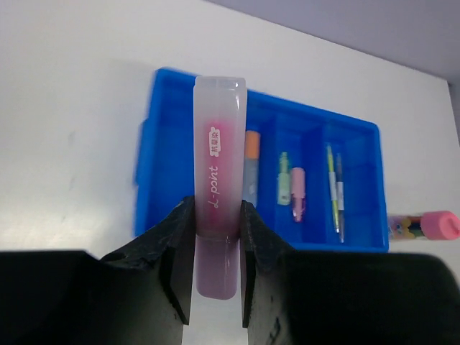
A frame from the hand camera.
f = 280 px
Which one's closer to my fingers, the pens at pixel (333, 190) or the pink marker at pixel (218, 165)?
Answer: pink marker
